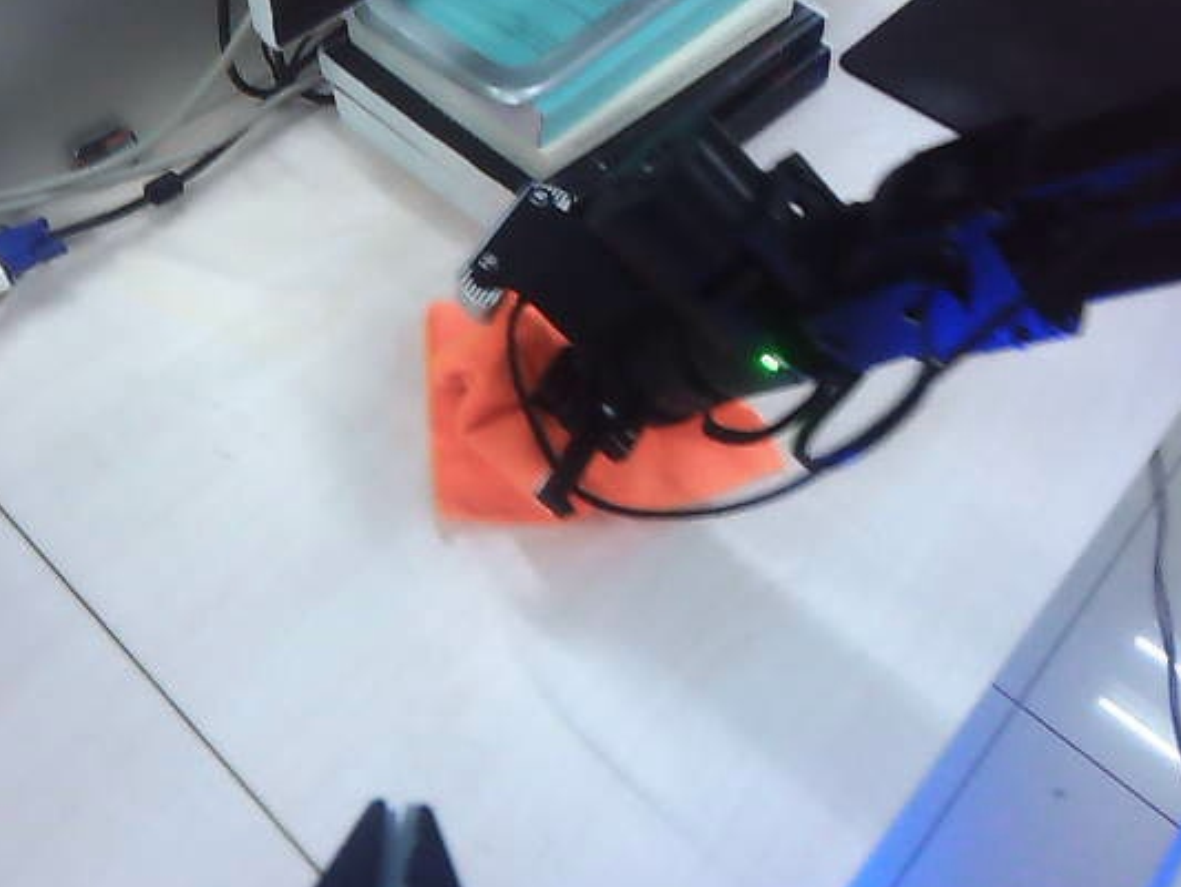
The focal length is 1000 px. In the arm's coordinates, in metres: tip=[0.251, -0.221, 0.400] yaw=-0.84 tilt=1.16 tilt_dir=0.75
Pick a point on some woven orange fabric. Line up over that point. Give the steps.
Woven orange fabric: pixel (490, 469)
Going straight down, the gripper lands: below the picture
Gap right in the picture ≈ -0.004 m
Gap up in the picture ≈ 0.263 m
Picture right, in the arm's axes = (cos(yaw), sin(yaw)) = (cos(-0.84), sin(-0.84)) = (0.667, -0.745)
Picture up, in the arm's axes = (-sin(yaw), cos(yaw)) = (0.745, 0.667)
Move = gap right × picture right + gap up × picture up = -0.004 × (0.667, -0.745) + 0.263 × (0.745, 0.667) = (0.193, 0.178) m
Goal = tip + move = (0.251, -0.221) + (0.193, 0.178) = (0.444, -0.043) m
Length of the move = √(0.193² + 0.178²) = 0.263 m
Lined up already (within 0.02 m)? 0.263 ≥ 0.02, so no
